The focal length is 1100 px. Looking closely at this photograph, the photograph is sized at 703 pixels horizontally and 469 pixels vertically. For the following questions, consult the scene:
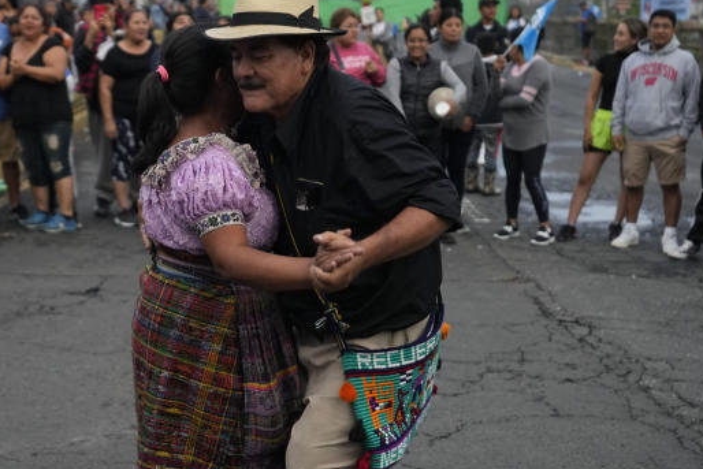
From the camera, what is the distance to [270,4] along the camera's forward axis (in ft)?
9.76

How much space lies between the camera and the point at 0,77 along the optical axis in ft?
30.8

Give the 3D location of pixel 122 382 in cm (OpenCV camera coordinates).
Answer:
(-122, 79, 579)

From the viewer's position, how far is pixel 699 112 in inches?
358

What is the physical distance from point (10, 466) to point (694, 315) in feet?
15.2

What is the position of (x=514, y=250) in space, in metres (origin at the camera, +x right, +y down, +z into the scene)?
(1.34, 0.14, 9.28)

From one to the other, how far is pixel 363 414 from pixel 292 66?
97cm

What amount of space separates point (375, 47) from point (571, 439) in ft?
45.9

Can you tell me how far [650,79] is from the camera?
9.05m

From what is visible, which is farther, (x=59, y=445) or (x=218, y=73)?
(x=59, y=445)

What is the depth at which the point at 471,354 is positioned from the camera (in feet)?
21.1

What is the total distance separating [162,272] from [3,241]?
6.61 m

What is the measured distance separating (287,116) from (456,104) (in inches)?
241

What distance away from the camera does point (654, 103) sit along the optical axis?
9.07 m

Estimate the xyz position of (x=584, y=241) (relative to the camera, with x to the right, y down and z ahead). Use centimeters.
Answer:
(198, 7, 968)

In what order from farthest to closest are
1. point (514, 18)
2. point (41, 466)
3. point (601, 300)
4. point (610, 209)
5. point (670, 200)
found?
point (514, 18)
point (610, 209)
point (670, 200)
point (601, 300)
point (41, 466)

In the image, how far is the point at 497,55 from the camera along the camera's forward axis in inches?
445

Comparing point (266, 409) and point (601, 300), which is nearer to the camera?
point (266, 409)

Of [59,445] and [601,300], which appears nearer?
[59,445]

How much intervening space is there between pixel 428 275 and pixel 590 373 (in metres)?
3.28

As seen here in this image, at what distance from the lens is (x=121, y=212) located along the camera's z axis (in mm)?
10266

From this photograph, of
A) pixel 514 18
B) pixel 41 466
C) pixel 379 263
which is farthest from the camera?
pixel 514 18

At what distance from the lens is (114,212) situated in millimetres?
10592
